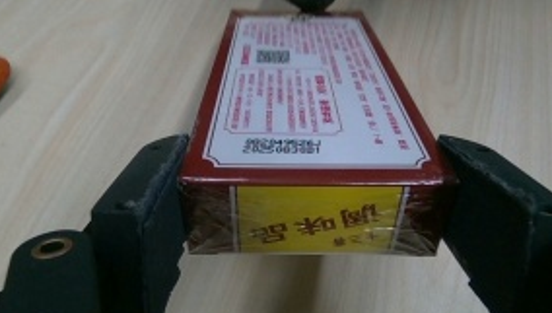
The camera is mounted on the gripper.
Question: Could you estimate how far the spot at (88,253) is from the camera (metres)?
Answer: About 0.064 metres.

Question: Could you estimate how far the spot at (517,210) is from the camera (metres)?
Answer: About 0.067 metres.

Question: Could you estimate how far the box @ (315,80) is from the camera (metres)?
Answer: About 0.112 metres.

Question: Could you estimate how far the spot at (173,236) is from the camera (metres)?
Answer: About 0.080 metres.

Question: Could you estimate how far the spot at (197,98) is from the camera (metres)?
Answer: About 0.185 metres.

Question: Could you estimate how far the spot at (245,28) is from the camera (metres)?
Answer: About 0.160 metres.

